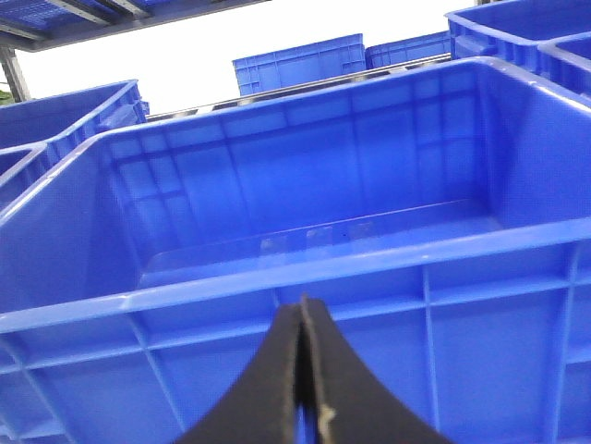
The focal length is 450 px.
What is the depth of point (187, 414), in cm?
24.4
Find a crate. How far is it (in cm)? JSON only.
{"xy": [339, 55], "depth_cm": 133.0}
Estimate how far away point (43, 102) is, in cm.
77.1
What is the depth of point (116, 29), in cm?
178.8
